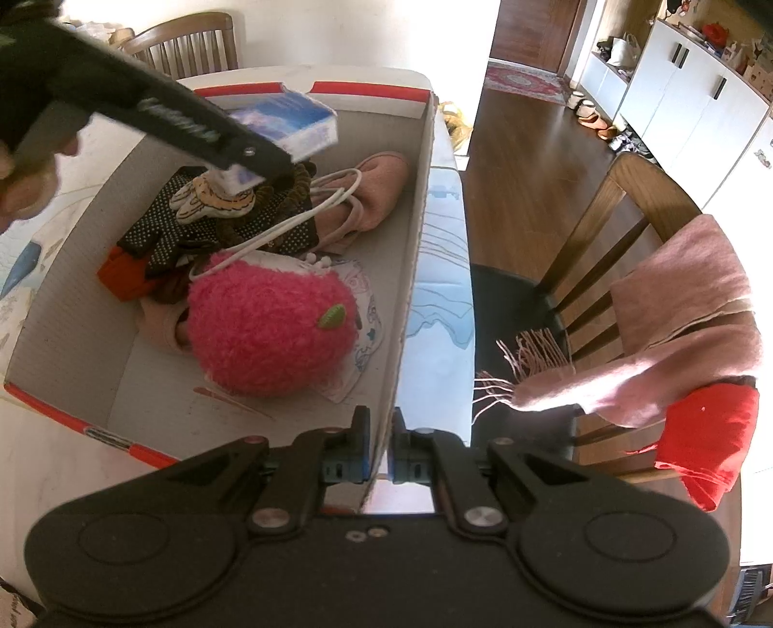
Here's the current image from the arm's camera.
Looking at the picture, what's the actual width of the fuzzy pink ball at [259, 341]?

64 mm

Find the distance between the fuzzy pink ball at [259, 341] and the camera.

159 mm

